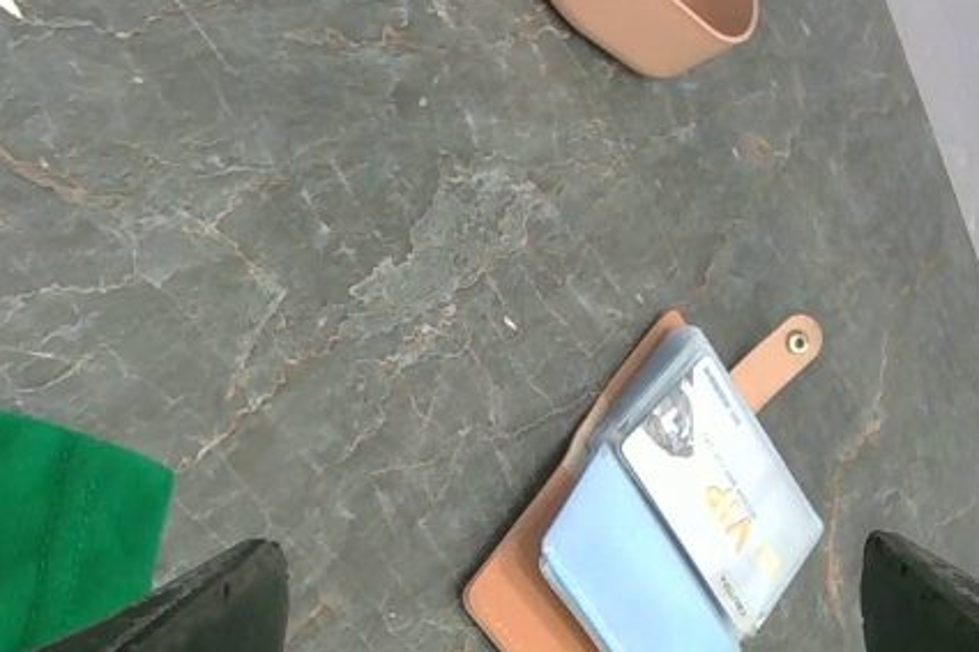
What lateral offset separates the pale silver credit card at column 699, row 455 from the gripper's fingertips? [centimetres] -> 4.3 centimetres to the right
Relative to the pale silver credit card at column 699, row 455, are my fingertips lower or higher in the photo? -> lower
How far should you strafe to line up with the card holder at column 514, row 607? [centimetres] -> 1.7 centimetres to the left
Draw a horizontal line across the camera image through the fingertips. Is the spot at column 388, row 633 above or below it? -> below
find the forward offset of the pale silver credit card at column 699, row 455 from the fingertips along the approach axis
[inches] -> 5.3 inches
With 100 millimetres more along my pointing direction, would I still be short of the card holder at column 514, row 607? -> no
